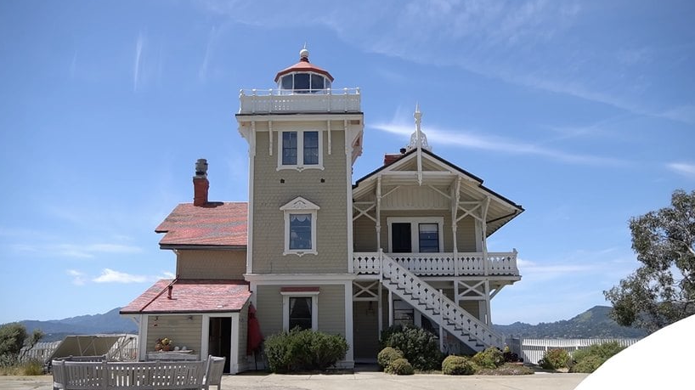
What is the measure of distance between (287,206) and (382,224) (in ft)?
17.0

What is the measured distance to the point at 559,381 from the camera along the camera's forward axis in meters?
15.8

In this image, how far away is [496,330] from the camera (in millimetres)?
22696

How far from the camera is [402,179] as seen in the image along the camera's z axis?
24427mm

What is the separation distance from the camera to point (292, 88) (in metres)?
24.6

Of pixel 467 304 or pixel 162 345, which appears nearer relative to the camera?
pixel 162 345

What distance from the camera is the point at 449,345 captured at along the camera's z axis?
77.2 feet

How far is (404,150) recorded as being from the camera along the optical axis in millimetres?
28958

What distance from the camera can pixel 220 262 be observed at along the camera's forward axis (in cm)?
2385

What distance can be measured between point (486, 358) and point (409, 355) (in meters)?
2.56

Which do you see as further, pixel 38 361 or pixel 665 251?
pixel 665 251

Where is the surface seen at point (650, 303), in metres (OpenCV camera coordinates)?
(13.57, 4.87, 26.86)

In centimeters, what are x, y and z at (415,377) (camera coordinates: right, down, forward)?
(202, 547, 1792)

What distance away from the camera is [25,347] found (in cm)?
2324

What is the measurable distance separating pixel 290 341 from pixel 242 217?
7.61m

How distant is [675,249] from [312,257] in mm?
16629

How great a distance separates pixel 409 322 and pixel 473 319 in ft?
11.2

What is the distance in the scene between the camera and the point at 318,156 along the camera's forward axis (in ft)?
76.9

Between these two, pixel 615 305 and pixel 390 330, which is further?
pixel 615 305

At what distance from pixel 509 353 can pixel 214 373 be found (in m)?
14.2

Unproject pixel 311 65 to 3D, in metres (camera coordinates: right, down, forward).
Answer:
(-1.50, -5.36, 24.82)
